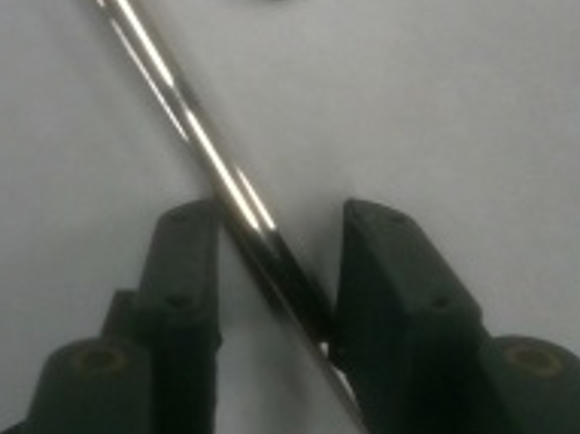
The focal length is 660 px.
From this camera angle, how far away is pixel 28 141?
101mm

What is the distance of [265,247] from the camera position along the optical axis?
0.110 meters

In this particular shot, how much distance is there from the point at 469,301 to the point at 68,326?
0.066m

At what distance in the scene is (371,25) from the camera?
0.108 metres

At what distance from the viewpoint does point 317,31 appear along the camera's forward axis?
0.349 feet

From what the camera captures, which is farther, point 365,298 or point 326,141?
point 326,141

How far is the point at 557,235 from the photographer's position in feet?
0.389

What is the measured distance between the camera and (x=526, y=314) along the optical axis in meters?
0.120

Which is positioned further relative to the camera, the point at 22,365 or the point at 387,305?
the point at 22,365

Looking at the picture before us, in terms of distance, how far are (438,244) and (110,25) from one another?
65mm

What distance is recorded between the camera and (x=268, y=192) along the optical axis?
0.358 ft

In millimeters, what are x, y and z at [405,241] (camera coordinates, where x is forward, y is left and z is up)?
(85, -14, -3)

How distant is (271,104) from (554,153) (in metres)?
0.049

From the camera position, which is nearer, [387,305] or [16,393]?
[387,305]

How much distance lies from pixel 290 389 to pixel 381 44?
0.197 ft

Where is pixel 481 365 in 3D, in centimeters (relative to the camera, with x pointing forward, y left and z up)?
(6.9, -1.9, -1.5)

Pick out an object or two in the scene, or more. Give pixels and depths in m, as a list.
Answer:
- thin metal chopstick [156, 59]: 0.103 m

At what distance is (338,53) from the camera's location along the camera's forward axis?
0.353 feet
